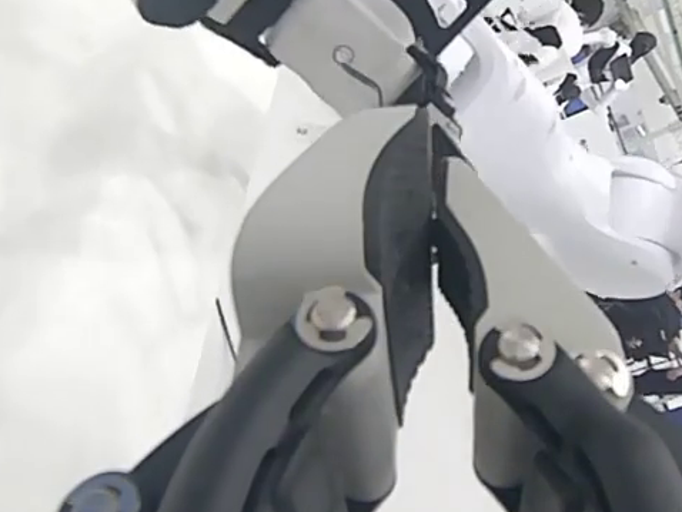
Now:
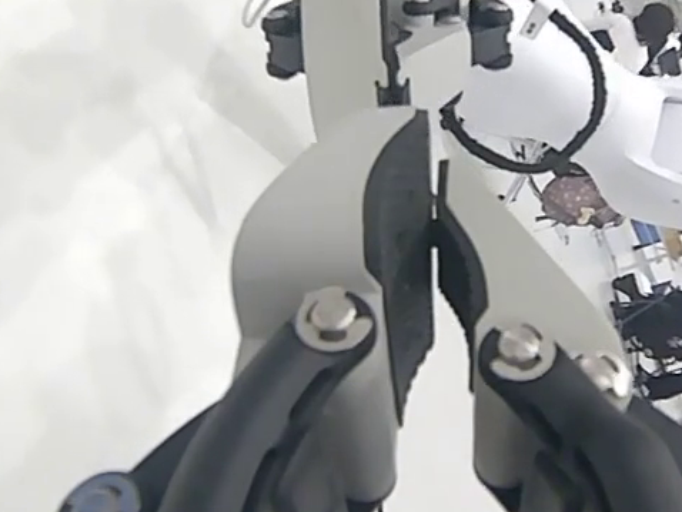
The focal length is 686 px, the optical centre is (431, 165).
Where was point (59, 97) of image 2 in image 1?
[4, 106]
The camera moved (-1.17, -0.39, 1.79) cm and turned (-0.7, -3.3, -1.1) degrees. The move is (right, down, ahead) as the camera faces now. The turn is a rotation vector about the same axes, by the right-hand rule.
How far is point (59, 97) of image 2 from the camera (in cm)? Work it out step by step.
In image 1: (4, 106)
Lens distortion: too large to triangulate
Depth ≈ 30.2 cm
